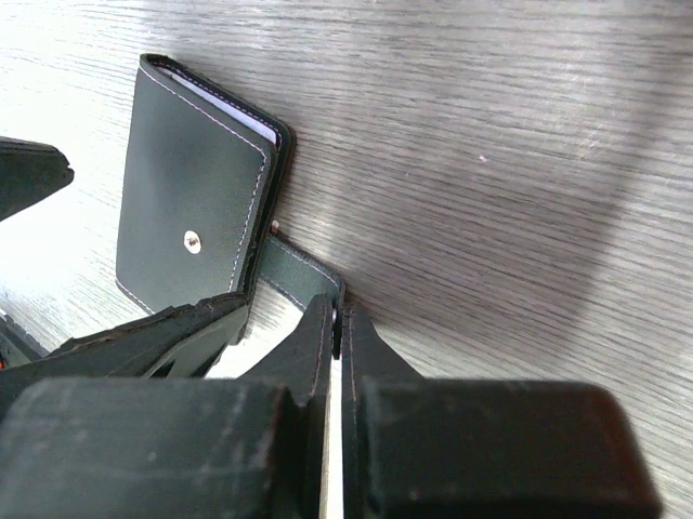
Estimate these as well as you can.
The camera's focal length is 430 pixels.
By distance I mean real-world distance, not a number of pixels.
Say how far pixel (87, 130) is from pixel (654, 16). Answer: 0.239 m
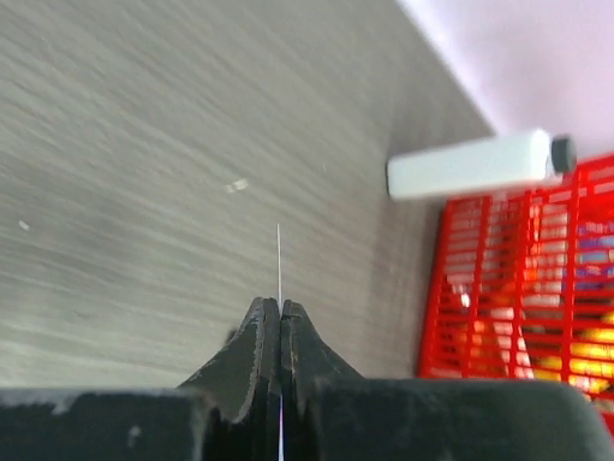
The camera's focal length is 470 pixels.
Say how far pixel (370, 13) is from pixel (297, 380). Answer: 0.534 m
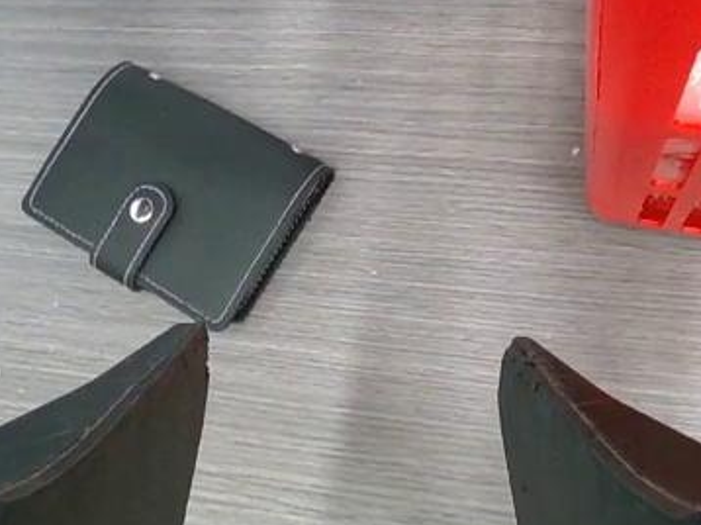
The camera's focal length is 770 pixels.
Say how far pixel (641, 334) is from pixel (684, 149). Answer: 0.099 m
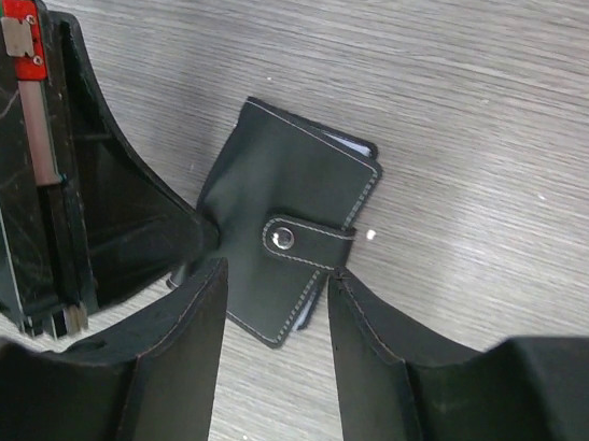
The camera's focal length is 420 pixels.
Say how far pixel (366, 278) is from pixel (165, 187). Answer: 0.109 m
